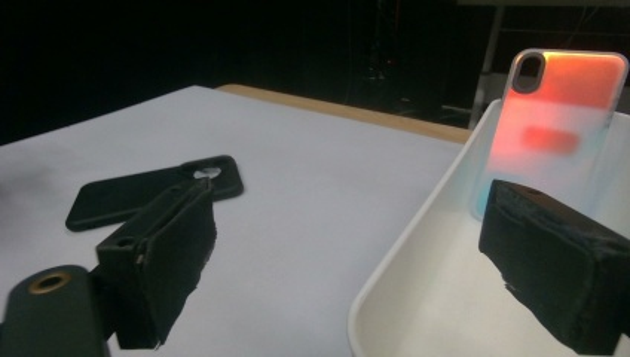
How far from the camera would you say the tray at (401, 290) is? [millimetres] It's about 155 millimetres away.
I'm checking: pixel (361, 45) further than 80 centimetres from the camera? yes
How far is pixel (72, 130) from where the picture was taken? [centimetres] Somewhere near 50.2 centimetres.
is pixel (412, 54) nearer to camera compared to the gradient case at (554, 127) no
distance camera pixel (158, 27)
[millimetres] It's 1197 millimetres away.
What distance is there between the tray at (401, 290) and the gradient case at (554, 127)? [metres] That's roughly 0.203 metres.
